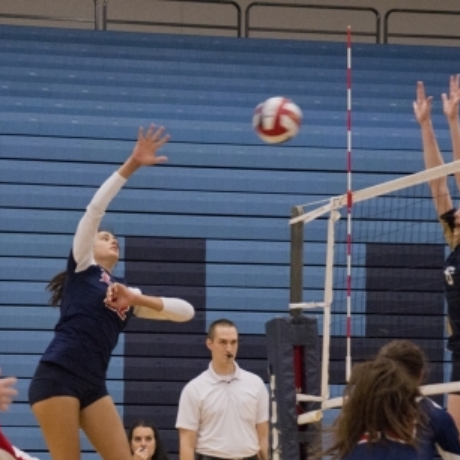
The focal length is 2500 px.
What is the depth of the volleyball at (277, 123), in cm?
1435.8
